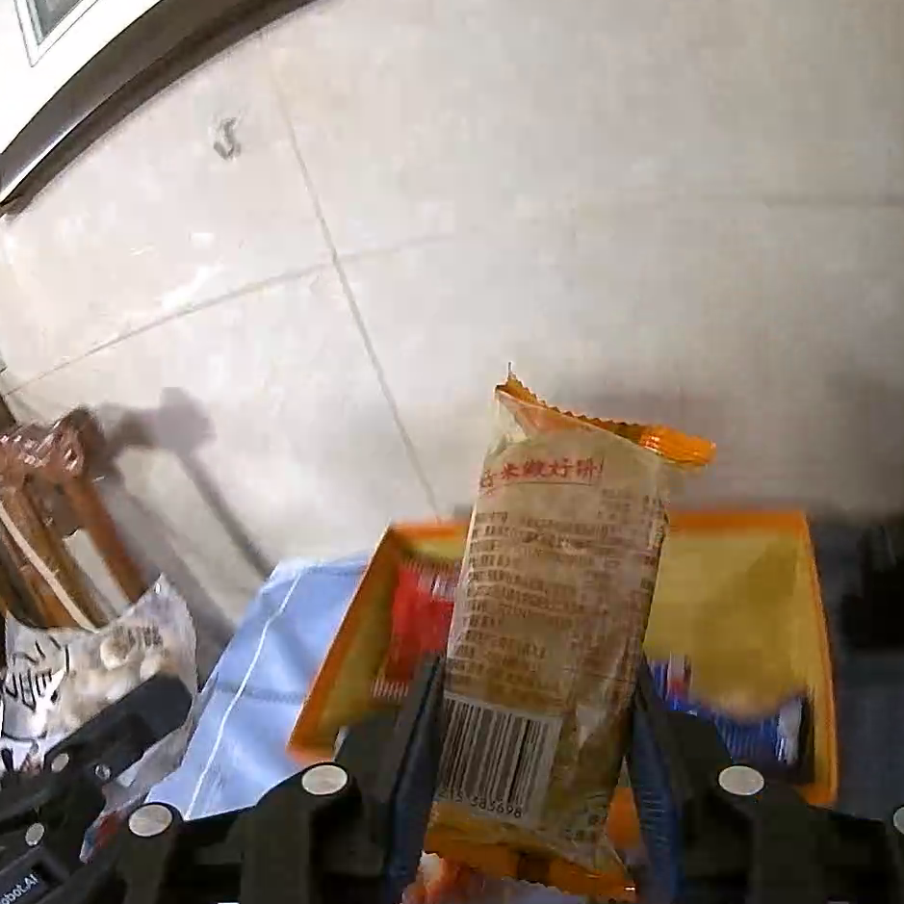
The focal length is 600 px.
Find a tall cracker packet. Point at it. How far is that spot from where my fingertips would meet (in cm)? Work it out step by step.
Where the fingertips would meet: pixel (540, 682), depth: about 12.9 cm
Tall cracker packet: pixel (566, 529), depth: about 11.0 cm
Ahead = object depth - fingertip depth = 11.0 - 12.9 = -1.9 cm
Right of the fingertips: about 0.5 cm
Down from the fingertips: about -3.4 cm
Distance = sqrt(ahead^2 + right^2 + down^2) = sqrt((-1.9)^2 + 0.5^2 + (-3.4)^2) = 3.9 cm
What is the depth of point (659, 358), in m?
0.41
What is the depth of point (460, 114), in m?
0.31
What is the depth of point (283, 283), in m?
0.42
